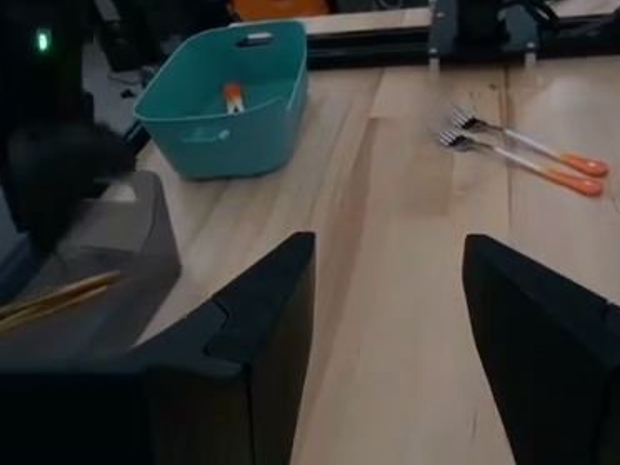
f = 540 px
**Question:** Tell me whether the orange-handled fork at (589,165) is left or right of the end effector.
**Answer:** Relative to the gripper, the orange-handled fork at (589,165) is on the right.

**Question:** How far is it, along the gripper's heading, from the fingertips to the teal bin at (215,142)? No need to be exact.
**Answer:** The remaining forward travel before the fingers are even with the teal bin at (215,142) is 36 cm.

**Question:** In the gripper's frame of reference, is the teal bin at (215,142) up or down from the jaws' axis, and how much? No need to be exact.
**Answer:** In the tool frame, the vertical correction needed to align with the teal bin at (215,142) is 9 cm down.

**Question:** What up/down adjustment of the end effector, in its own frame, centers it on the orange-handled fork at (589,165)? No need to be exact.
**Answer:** For the arm to point straight at the orange-handled fork at (589,165), its up/down shift in the tool frame is 9 cm down.

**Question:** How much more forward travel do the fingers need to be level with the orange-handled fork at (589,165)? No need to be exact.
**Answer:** Counting only the direction the gripper points, the orange-handled fork at (589,165) is ahead of the jaw tips by 33 cm.

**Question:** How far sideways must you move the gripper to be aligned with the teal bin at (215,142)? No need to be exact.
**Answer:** The off-center distance of the teal bin at (215,142) from the gripper centerline is 13 cm to the left.

